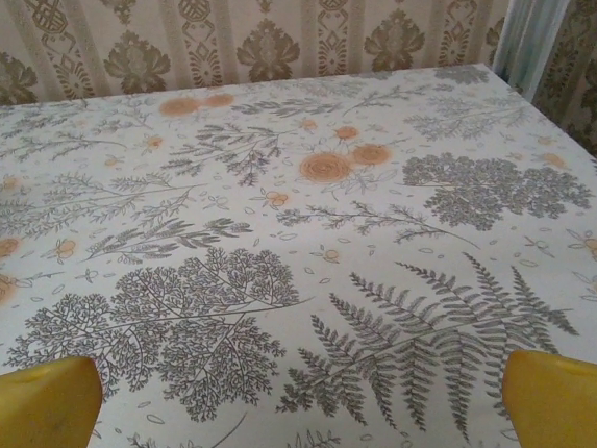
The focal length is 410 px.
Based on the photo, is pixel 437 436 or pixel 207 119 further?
pixel 207 119

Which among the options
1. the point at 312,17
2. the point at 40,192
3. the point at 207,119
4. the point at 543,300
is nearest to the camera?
the point at 543,300

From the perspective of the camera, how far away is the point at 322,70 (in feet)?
1.52

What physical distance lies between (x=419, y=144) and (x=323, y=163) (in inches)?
3.37

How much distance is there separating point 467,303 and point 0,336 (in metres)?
0.26

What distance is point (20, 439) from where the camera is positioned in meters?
0.07

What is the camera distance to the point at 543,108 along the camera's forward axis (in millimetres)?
462

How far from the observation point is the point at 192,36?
42.0 cm

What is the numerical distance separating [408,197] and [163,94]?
0.29 meters

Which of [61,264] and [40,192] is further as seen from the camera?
[40,192]

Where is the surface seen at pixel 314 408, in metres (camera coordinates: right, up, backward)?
(0.007, -0.085, -0.186)

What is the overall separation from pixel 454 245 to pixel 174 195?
20.1 cm

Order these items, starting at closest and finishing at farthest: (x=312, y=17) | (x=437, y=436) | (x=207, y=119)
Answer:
(x=437, y=436)
(x=207, y=119)
(x=312, y=17)

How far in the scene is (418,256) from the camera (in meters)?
0.25

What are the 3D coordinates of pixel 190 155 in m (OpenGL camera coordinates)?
(-0.092, 0.058, -0.344)

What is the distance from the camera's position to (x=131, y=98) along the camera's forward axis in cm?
42.9

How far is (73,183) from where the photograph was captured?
32.0cm

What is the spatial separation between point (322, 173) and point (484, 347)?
0.17 meters

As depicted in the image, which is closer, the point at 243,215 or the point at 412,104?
the point at 243,215

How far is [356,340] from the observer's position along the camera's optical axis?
21.2 centimetres

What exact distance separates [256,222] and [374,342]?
0.12 metres

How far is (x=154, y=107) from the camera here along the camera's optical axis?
41.0 cm

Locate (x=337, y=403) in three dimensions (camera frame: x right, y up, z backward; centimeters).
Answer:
(1.8, -8.3, -18.8)
